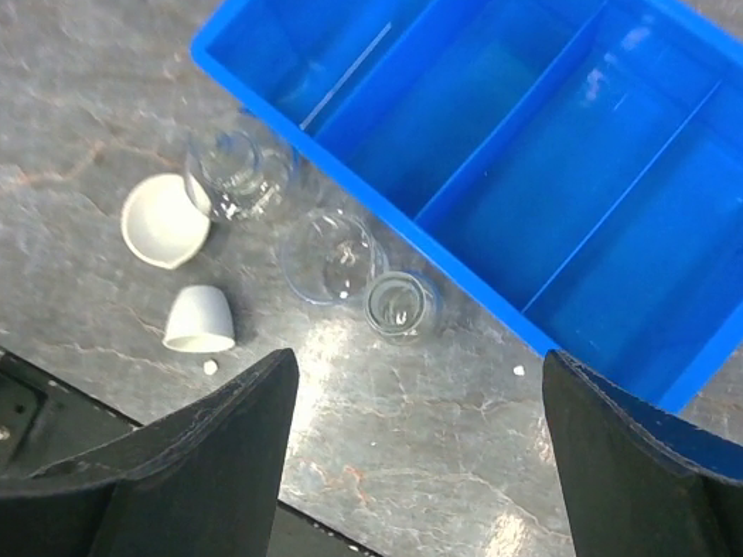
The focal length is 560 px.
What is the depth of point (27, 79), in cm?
43.8
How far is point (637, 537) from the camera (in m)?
0.084
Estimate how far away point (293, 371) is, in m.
0.148
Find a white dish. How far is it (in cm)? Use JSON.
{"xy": [164, 221], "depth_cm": 39.1}
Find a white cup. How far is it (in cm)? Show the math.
Pixel: (200, 318)
Endpoints: (167, 318), (232, 318)
Size in pixels = 232 - 167 = 65 px
True size ≈ 4.1 cm
Distance from the camera = focal length * true size / size in pixels = 560 * 4.1 / 65 = 35.3 cm
